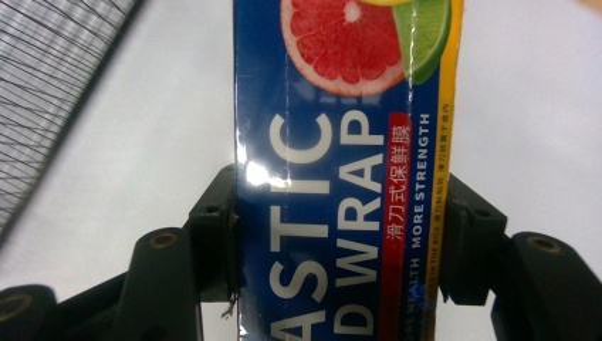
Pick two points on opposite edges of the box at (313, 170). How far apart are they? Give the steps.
Physical span ~ 4.3 cm
Endpoints: (237, 170), (447, 170)
Span in pixels = 447 - 237 = 210 px
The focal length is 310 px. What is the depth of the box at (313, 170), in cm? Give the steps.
Depth = focal length * physical span / span in pixels = 310 * 4.3 / 210 = 6.3 cm
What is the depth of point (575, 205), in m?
0.262
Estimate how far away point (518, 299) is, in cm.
5.3
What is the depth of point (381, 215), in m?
0.064
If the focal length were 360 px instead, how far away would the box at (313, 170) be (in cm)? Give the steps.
Depth = focal length * physical span / span in pixels = 360 * 4.3 / 210 = 7.4 cm
